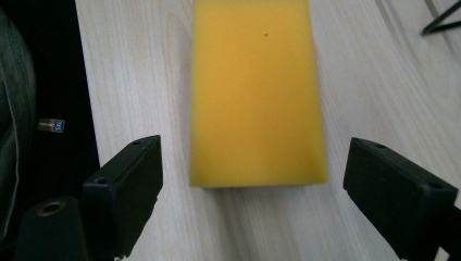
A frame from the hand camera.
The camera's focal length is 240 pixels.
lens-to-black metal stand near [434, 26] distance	172 mm
